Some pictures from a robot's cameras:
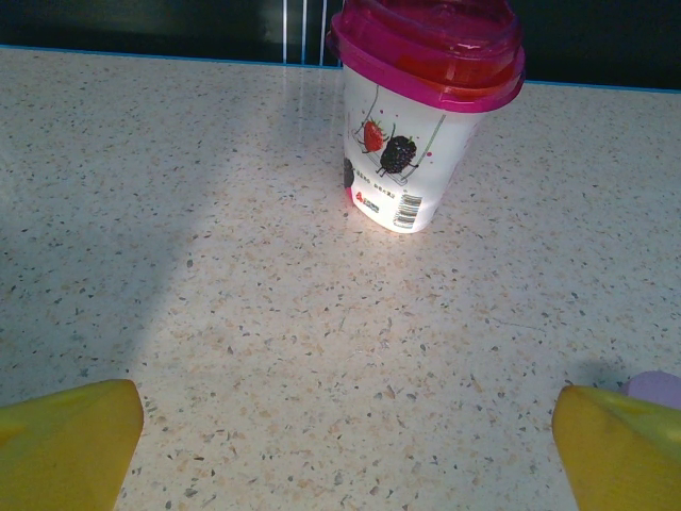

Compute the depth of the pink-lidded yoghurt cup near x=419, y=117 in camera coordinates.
approximately 18.3 cm
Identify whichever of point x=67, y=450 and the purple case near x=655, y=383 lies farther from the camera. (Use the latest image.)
the purple case near x=655, y=383
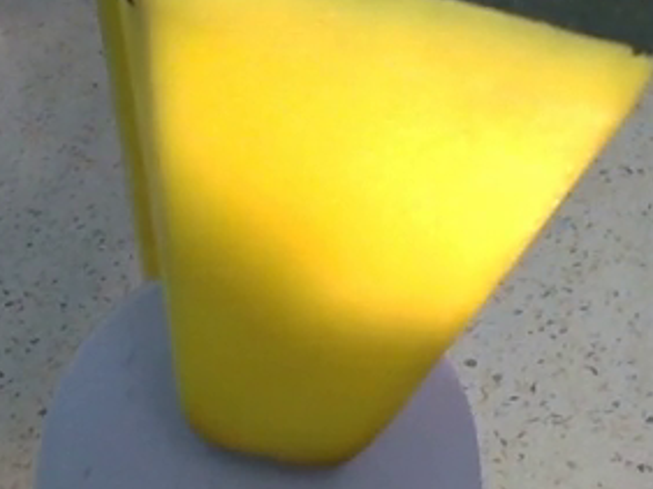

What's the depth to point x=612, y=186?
approximately 35.9 cm
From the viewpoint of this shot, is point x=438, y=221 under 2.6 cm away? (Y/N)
N
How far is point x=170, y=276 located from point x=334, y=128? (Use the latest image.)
approximately 1.7 cm
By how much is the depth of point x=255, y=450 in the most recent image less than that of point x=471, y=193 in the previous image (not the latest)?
21.1 cm
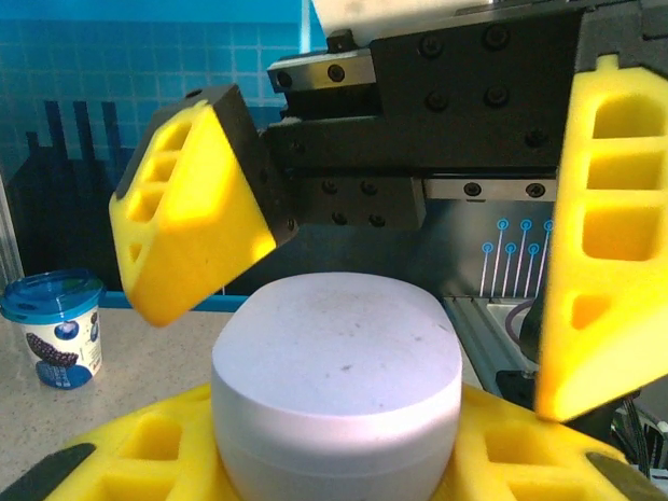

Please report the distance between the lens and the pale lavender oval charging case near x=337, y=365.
approximately 6.0 cm
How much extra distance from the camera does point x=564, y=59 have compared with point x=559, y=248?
approximately 3.3 cm
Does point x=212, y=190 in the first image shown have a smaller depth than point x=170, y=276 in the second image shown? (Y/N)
N
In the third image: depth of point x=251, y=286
approximately 69.8 cm
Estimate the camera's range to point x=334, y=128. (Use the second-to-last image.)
approximately 5.5 cm
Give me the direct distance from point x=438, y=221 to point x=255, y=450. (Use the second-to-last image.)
approximately 2.7 cm
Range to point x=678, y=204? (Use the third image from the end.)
approximately 30.1 cm
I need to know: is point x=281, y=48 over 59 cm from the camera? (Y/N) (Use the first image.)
N
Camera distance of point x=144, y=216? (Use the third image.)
approximately 12.1 cm
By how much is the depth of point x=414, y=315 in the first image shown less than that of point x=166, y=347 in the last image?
32.4 cm
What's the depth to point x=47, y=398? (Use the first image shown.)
approximately 7.6 cm
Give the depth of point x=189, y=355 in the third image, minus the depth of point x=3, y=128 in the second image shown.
9.5 cm
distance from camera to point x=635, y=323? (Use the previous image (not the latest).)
approximately 30.7 cm
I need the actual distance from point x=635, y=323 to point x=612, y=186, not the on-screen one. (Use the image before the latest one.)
approximately 7.1 cm
